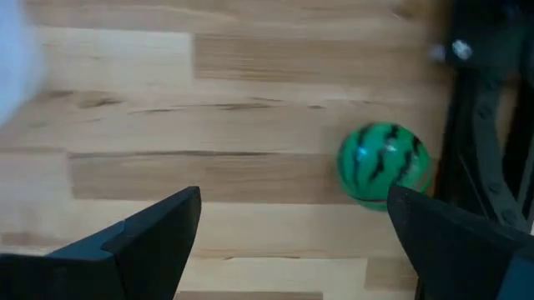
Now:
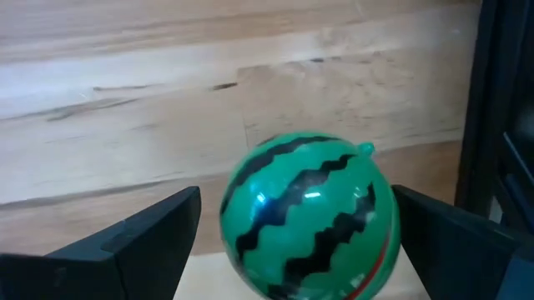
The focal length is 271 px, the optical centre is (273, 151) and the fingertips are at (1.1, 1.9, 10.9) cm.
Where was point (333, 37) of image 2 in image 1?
[375, 91]
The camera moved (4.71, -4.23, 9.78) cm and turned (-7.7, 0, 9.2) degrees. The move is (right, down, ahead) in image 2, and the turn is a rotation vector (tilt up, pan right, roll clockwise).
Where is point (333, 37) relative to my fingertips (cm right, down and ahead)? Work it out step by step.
Match in image 1: (375, 91)
Lens distortion: small
Without the rotation = (375, 91) rotated by (7.7, 0, -9.2) degrees = (365, 35)
Shift in x = 365 - 333 = 32 px
Pixels from centre = 365 - 273 = 92 px
Depth = (focal length * move right - pixels from centre * move ahead) / shift = (271 * 4.71 - 92 * 9.78) / 32 = (1276.41 - 899.76) / 32 = 376.65 / 32 = 11.8 cm
Right of the camera = (x - centre x) * depth / focal length = (333 - 273) * 11.8 / 271 = 2.6 cm
Down from the camera = (y - centre y) * depth / focal length = (37 - 151) * 11.8 / 271 = -5.0 cm
Offset = (right, down, depth) - fingertips = (2.6, -5.0, 11.8) - (1.1, 1.9, 10.9) = (1.5, -6.9, 0.9) cm
Is that point where the fingertips would close? no
